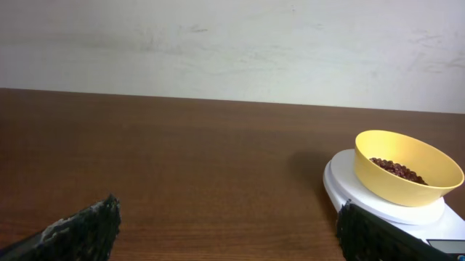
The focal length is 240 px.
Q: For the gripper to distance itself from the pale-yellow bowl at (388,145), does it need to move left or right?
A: Left.
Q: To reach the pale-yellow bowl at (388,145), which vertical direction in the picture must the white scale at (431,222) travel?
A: Up.
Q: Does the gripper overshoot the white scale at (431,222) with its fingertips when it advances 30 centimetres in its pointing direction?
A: Yes.
